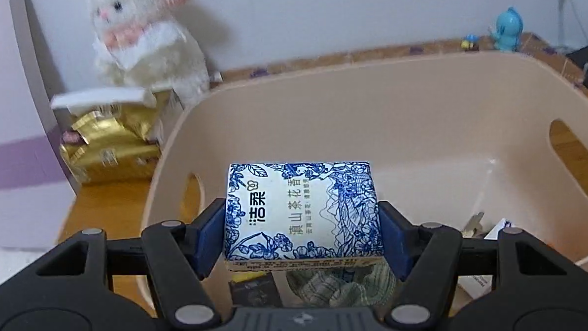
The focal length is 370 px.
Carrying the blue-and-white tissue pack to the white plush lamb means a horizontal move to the left in the frame.
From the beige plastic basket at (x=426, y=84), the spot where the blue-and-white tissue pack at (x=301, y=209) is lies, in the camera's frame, 10 centimetres to the left, 6 centimetres down and 16 centimetres back.
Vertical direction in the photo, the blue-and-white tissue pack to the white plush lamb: up.
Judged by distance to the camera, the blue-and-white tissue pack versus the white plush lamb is closer.
